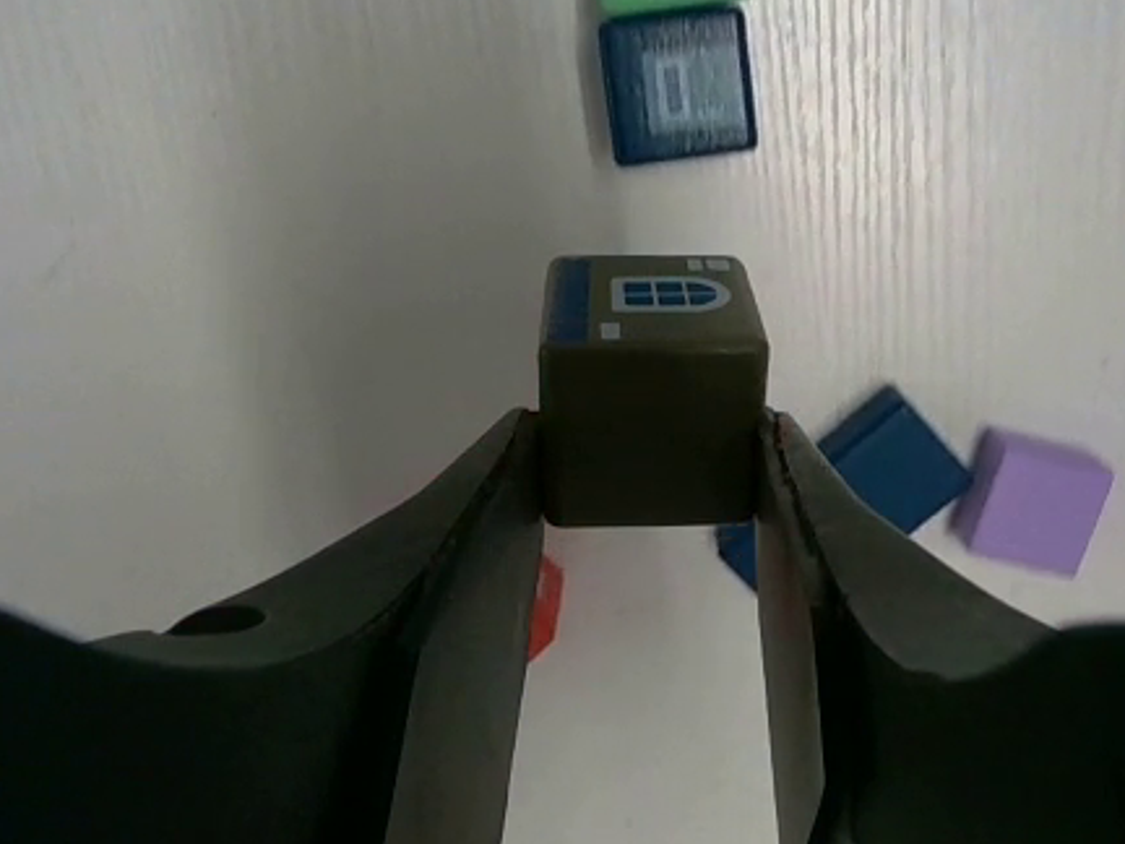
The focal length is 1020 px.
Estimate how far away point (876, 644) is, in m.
0.07
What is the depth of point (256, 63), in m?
0.23
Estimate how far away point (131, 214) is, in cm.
23.6
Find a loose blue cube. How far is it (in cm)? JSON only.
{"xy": [904, 457], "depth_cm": 24.5}
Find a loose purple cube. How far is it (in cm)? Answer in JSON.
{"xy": [1029, 496], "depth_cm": 25.0}
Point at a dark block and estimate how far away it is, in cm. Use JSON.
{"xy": [652, 386], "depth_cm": 13.1}
